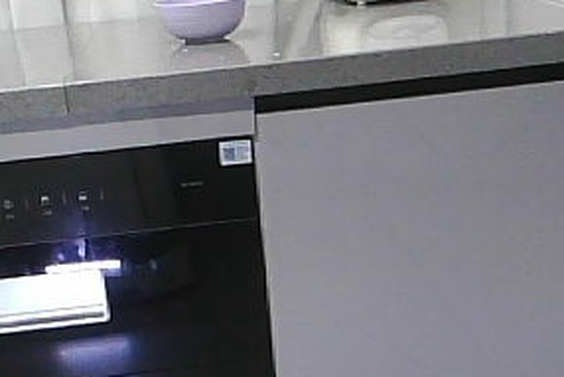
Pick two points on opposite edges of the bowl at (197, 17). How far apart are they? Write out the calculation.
True size ≈ 11.5 cm
Edge pixels: (162, 17), (241, 17)
Apparent size = 241 - 162 = 79 px
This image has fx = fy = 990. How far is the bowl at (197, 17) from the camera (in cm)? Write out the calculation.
Depth = focal length × true size / apparent size = 990 × 11.5 / 79 = 144.1 cm
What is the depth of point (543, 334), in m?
1.388
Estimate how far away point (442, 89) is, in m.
1.238
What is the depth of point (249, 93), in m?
1.225
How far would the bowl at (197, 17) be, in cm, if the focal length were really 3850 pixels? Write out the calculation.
Depth = focal length × true size / apparent size = 3850 × 11.5 / 79 = 560.4 cm
